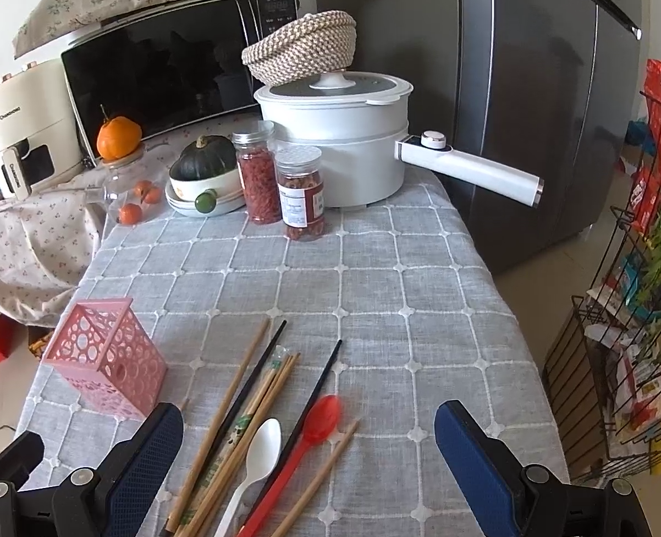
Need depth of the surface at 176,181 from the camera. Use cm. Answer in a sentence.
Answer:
The range from the camera to the surface at 176,181 is 47.8 cm.
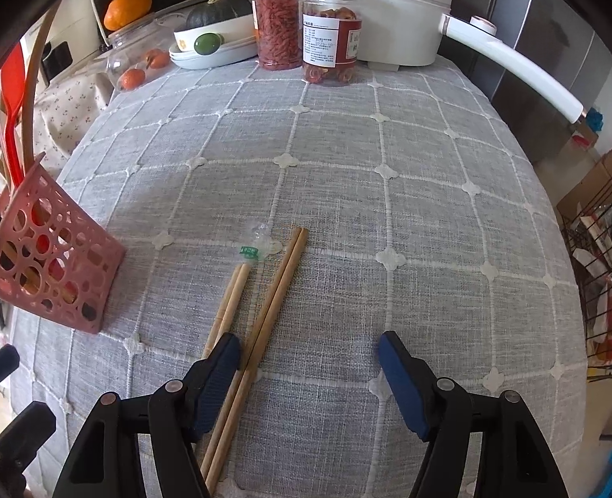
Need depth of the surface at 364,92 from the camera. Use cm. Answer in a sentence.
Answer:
The range from the camera to the surface at 364,92 is 21.8 cm.
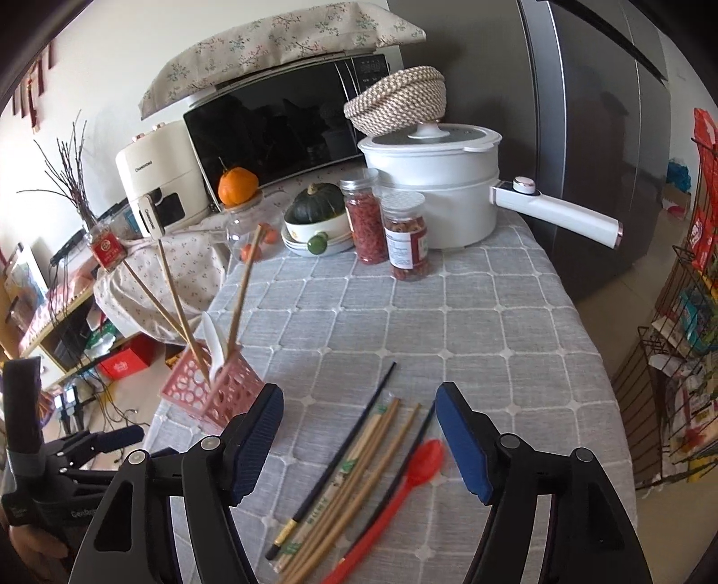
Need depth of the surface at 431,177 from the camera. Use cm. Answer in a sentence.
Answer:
The range from the camera to the surface at 431,177 is 33.2 cm.
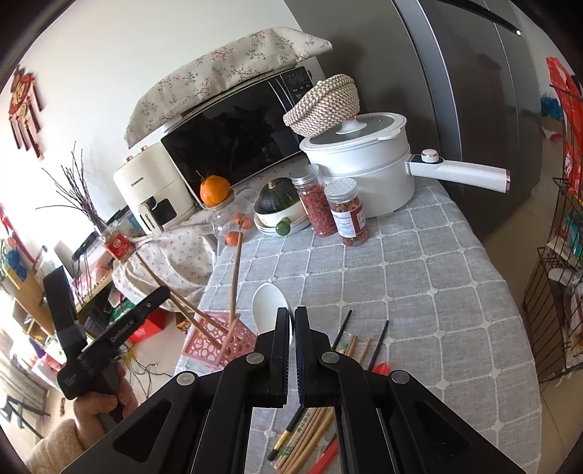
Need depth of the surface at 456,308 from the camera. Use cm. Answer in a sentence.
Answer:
The range from the camera to the surface at 456,308 is 24.7 cm.
